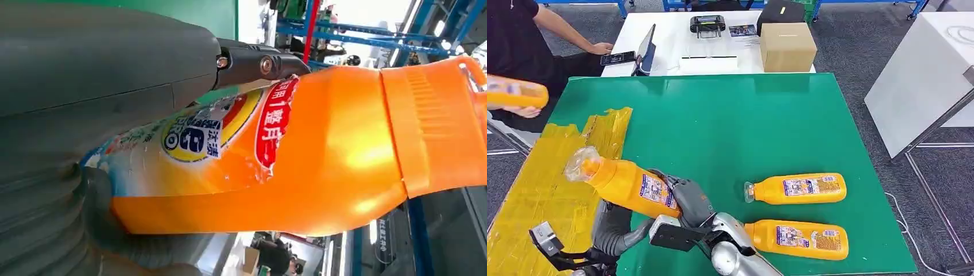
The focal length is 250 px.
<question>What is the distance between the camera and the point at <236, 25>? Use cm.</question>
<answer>Its depth is about 77 centimeters.</answer>
